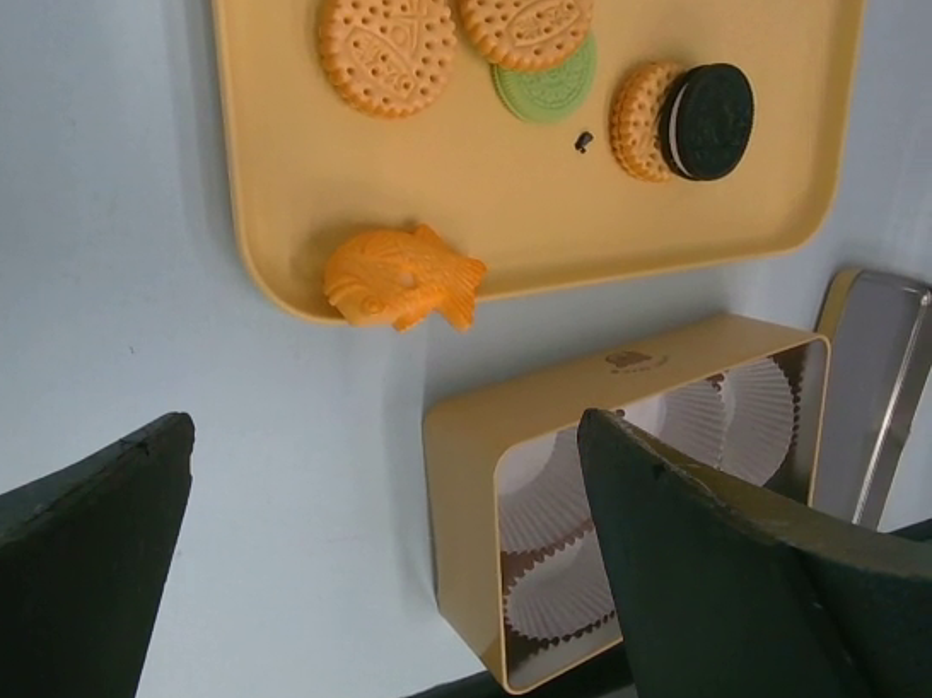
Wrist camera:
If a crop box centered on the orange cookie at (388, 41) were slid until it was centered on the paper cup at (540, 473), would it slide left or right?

right

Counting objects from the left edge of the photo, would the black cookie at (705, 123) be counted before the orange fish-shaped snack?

no

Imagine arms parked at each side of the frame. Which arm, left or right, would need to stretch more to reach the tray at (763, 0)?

left

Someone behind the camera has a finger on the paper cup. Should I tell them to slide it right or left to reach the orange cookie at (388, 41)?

left

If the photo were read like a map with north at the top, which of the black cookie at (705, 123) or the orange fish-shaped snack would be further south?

the orange fish-shaped snack

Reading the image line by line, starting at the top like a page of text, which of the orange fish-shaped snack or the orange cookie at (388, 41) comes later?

the orange fish-shaped snack

